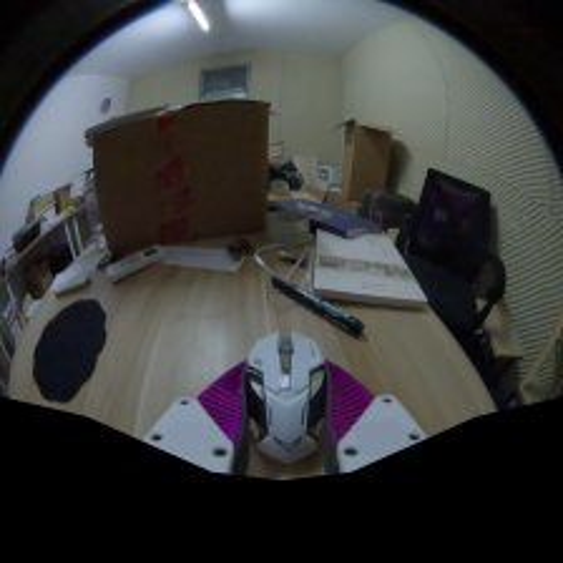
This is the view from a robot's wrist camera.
The distance from the camera to the surface at <260, 99> comes out to 258.7 cm.
The range offset of the surface at <134, 287> beyond the surface at <426, 378> is 13.3 cm.
In this image, the depth of the surface at <426, 250> is roughly 99.9 cm.
The camera sees the surface at <260, 378> at a depth of 13.9 cm.
The camera is separated from the surface at <202, 453> by 6.9 cm.
The camera is separated from the surface at <169, 194> by 39.7 cm.
The estimated distance from the surface at <426, 250> to the surface at <202, 453> is 126.3 cm.
